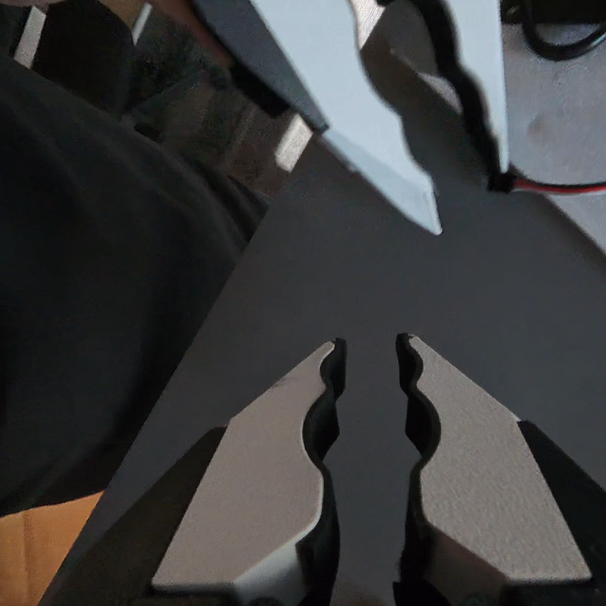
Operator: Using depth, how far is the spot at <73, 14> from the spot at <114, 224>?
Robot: 1636 millimeters
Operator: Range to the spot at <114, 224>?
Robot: 289 millimeters
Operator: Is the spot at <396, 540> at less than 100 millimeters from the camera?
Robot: no
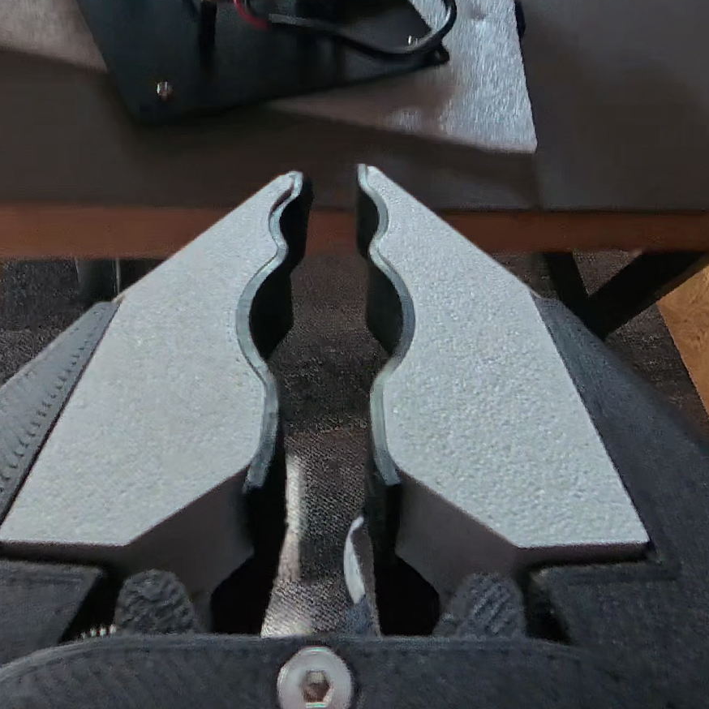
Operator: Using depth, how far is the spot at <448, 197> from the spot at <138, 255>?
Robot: 112 millimeters
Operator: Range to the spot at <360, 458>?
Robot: 1303 millimeters
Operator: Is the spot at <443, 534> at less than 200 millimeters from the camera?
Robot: yes
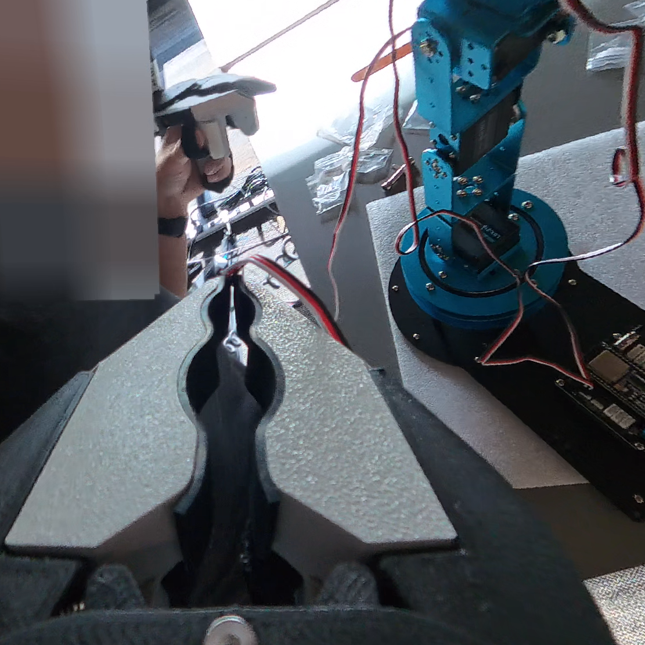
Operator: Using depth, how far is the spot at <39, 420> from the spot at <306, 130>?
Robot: 616 millimeters
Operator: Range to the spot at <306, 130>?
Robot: 628 millimeters
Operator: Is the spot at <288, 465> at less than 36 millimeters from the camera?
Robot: no
